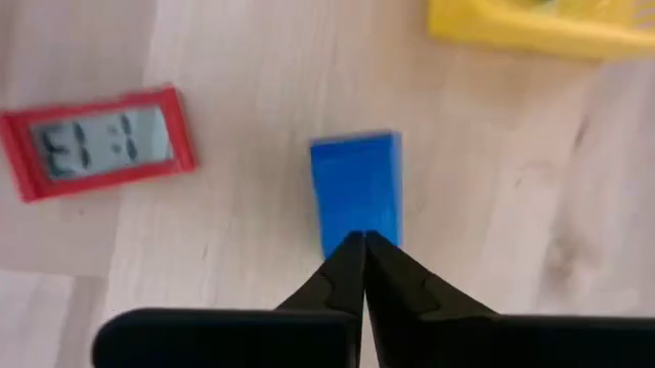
[INFO] grip width for the grey display: 0.9 in.
[INFO] 3D distance between the grey display seen at (96, 143) and the small blue block seen at (353, 184): 4.1 in.
[INFO] the grey display z-depth: 5.0 in.
